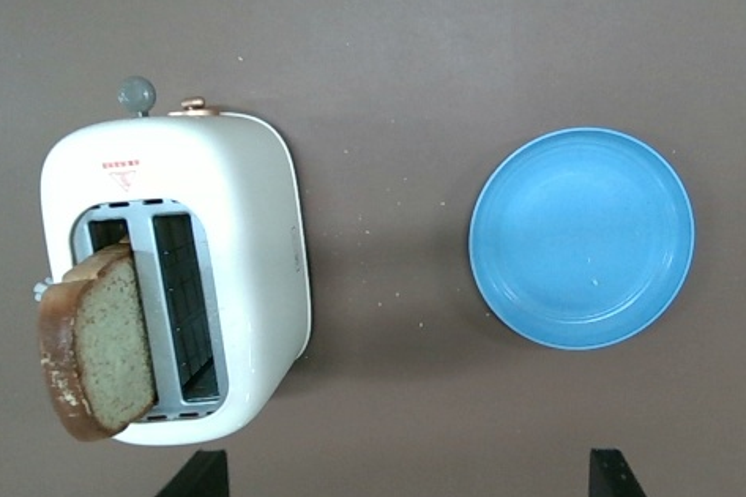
Question: Compute the distance along the gripper's forward axis from the finger tips to the toaster. [inches] Format: JSON
Answer: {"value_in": 9.0}

Question: Advance the TCP 33 in along its approach direction: would it remain short of the blue plate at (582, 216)? Format: JSON
Answer: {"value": false}

Question: Estimate the sideways and vertical offset of the blue plate from the gripper's line of sight. [inches] Format: JSON Positive means right and down.
Answer: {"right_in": 5.1, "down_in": -1.6}

Question: Which way is the toaster, left or right of the gripper jaws? Format: JSON
Answer: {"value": "left"}

